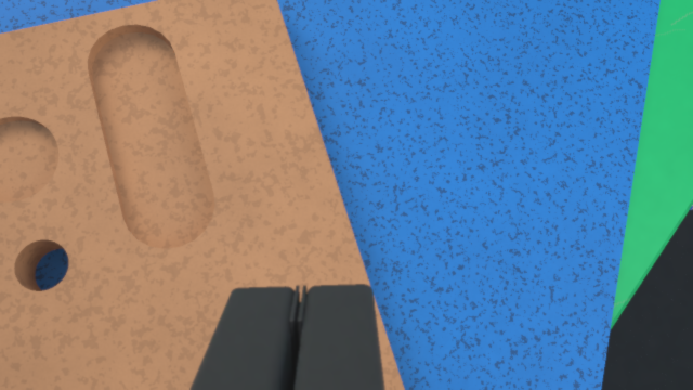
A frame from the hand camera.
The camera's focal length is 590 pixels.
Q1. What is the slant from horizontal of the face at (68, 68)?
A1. 0 degrees

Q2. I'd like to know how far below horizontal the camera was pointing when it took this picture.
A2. 74 degrees

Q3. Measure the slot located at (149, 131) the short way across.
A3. 3.1 cm

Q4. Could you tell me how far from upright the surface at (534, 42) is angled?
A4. 90 degrees

